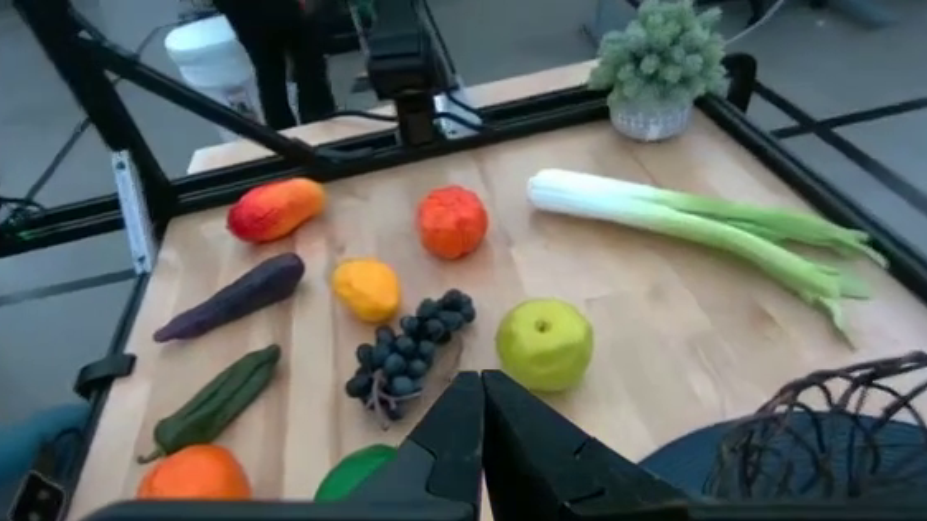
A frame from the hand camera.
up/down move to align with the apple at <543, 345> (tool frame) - down 114 millimetres
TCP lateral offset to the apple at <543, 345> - right 75 millimetres
